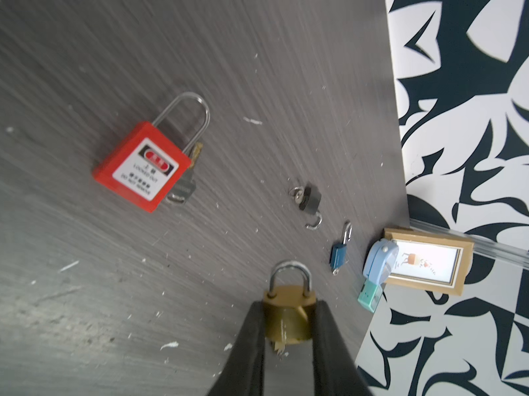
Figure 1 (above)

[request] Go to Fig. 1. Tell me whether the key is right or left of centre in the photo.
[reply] Left
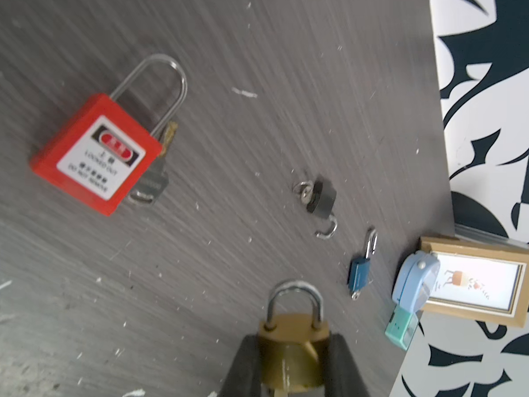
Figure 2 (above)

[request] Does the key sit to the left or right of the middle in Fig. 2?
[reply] Left
